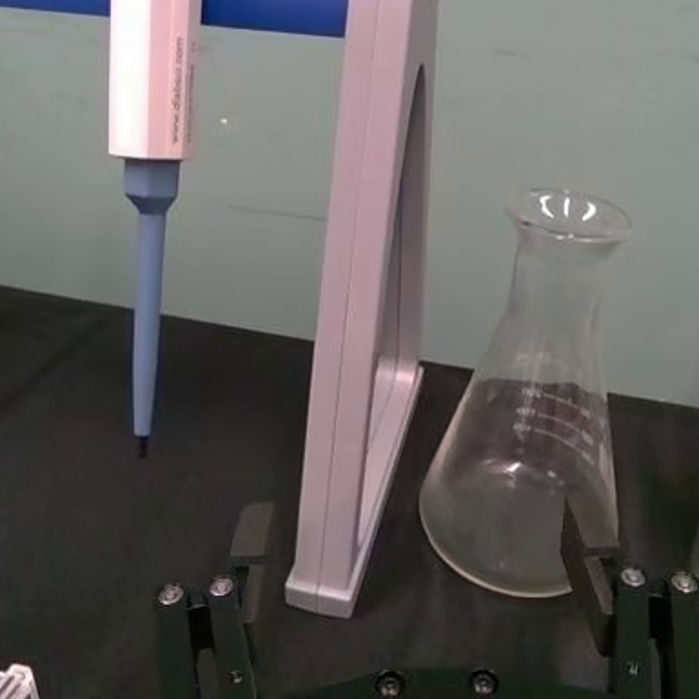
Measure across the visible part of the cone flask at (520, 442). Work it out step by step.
Actual size ≈ 15.5 cm
Edge pixels: (516, 596), (528, 195)
Apparent size = √((528 − 516)² + (596 − 195)²) = 401 px
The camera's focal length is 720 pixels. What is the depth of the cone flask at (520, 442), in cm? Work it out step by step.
Distance from the camera = focal length × actual size ÷ apparent size = 720 × 15.5 ÷ 401 = 27.8 cm
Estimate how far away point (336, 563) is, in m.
0.264
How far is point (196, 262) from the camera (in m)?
0.772
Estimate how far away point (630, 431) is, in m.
0.379
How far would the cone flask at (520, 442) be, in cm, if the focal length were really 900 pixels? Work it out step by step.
Distance from the camera = focal length × actual size ÷ apparent size = 900 × 15.5 ÷ 401 = 34.8 cm
